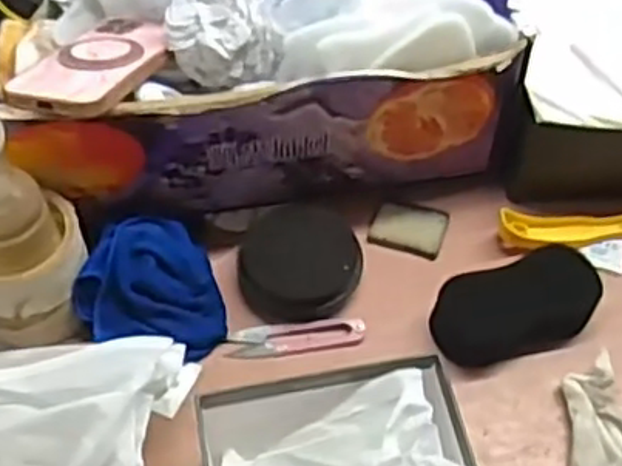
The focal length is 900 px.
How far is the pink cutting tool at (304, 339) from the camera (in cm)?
67.3
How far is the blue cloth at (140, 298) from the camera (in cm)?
65.4
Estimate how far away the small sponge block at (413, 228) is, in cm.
73.0
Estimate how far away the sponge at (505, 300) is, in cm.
67.4
